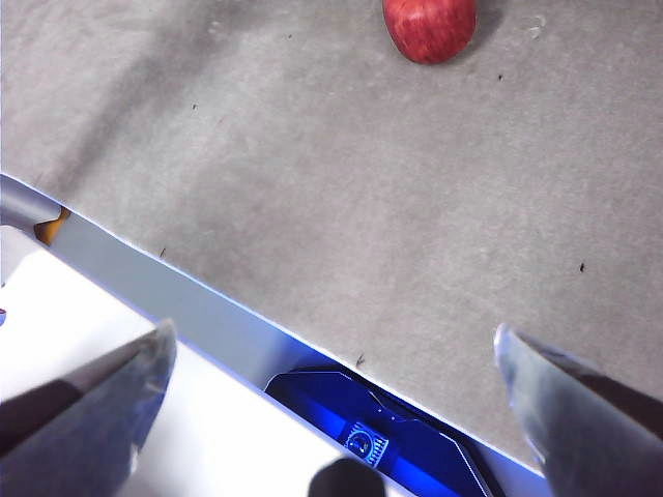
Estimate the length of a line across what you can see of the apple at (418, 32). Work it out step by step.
True size ≈ 6.7 cm
Edges: (388, 32), (473, 32)
Size in pixels = 473 − 388 = 85 px
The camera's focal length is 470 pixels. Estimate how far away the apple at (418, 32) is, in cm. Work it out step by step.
Depth = focal length × true size / size in pixels = 470 × 6.7 / 85 = 37.0 cm
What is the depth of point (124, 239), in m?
0.461
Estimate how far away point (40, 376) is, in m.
0.438
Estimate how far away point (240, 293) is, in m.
0.395
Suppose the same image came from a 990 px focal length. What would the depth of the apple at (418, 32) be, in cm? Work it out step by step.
Depth = focal length × true size / size in pixels = 990 × 6.7 / 85 = 78.0 cm
